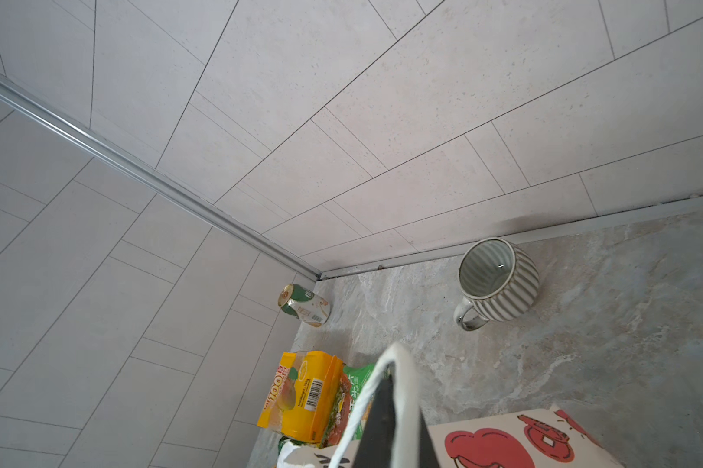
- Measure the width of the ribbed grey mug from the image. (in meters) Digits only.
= 0.100
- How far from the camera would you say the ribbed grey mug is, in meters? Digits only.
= 0.435
